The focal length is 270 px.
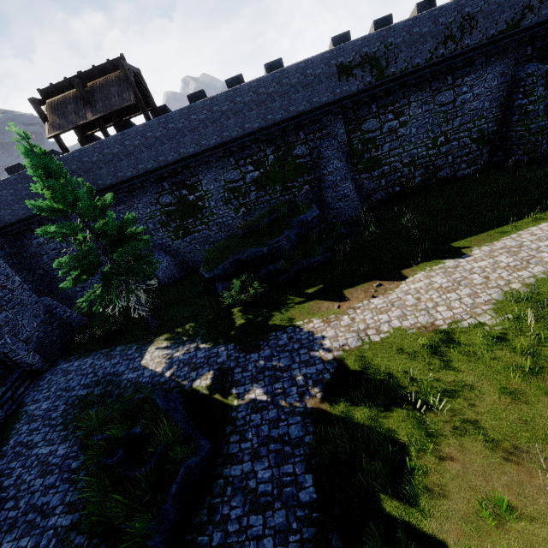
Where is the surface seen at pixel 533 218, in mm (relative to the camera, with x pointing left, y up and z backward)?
(-12663, 2691, -13352)

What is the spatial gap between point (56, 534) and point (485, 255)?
60.3 ft

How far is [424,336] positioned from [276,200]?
46.4 feet

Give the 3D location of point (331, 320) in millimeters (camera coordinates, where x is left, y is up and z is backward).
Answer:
(-2503, -2021, -11867)

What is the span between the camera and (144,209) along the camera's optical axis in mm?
19953

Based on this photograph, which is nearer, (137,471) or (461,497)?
(461,497)

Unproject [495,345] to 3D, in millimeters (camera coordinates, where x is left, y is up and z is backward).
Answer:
(-6759, -2183, -8367)

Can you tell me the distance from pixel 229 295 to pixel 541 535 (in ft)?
41.5

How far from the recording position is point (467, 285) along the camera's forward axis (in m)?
11.0

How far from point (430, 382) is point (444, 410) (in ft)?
4.33

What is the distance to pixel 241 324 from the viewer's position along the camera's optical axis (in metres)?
13.6

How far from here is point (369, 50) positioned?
53.0 feet

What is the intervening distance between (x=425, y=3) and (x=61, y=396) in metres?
32.5

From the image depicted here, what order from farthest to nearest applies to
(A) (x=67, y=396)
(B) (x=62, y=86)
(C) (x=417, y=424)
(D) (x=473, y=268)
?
(B) (x=62, y=86)
(A) (x=67, y=396)
(D) (x=473, y=268)
(C) (x=417, y=424)

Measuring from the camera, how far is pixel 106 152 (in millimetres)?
17562

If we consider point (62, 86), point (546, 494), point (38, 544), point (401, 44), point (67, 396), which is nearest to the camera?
point (546, 494)

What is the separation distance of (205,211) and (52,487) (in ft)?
54.0

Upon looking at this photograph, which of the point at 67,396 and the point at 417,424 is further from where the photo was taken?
the point at 67,396

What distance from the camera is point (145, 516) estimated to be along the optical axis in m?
6.78

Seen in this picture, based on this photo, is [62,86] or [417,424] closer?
[417,424]

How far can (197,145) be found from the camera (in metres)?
17.8

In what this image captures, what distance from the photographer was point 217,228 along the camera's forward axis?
69.2 ft

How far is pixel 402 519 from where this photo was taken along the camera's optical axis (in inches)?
230
